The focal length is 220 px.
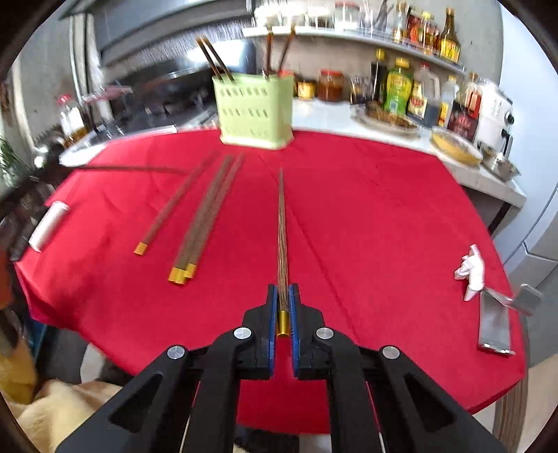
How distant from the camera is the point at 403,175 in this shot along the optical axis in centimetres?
32.2

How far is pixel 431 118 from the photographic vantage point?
56.1 centimetres

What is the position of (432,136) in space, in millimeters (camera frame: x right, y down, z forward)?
(436, -292, 454)

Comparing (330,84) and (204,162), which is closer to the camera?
(204,162)

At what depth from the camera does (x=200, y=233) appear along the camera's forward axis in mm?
229

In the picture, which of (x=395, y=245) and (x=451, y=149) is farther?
(x=451, y=149)

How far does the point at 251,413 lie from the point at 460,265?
27.2 cm

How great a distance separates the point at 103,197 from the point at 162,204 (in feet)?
0.553

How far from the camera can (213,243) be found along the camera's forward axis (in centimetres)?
22.5

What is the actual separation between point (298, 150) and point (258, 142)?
0.077 metres

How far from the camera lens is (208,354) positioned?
0.061 metres

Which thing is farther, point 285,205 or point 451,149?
point 451,149

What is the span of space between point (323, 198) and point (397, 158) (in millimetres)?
225

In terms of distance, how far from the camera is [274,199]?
0.272m

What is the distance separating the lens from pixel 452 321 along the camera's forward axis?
0.503 ft

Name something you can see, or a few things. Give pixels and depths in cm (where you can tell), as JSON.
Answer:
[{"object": "green utensil holder", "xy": [254, 112], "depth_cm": 33.2}, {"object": "crumpled tissue", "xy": [472, 271]}, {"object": "metal clip", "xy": [496, 323]}]

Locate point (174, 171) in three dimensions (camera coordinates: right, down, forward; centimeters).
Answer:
(-18.8, -11.6, 33.1)

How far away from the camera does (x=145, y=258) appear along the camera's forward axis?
8.26 inches
